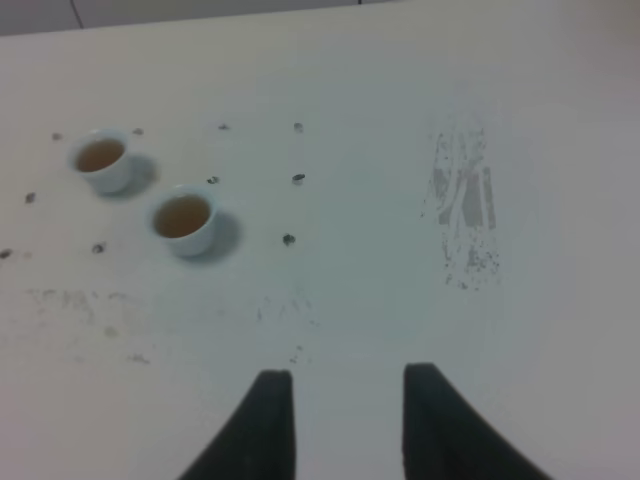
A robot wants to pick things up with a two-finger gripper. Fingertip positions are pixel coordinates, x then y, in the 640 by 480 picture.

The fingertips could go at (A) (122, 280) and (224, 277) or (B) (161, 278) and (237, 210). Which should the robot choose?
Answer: B

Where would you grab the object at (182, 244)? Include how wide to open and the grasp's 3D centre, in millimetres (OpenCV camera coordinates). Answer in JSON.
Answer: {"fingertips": [[144, 241], [234, 218]], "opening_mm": 72, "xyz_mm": [-101, -11, 473]}

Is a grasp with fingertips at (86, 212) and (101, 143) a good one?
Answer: Yes

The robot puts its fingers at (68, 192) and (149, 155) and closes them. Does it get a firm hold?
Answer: Yes

